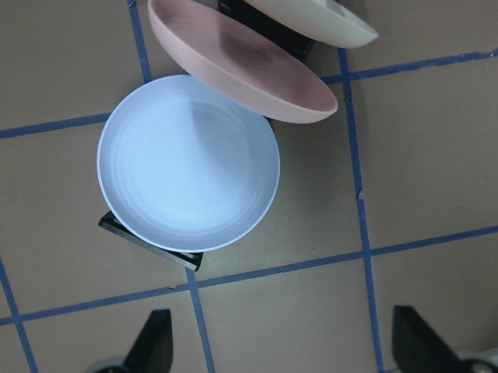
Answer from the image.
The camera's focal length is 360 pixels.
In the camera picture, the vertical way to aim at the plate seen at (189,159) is up.
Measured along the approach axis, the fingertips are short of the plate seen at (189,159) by twenty-eight centimetres.
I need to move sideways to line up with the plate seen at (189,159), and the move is nine centimetres left.
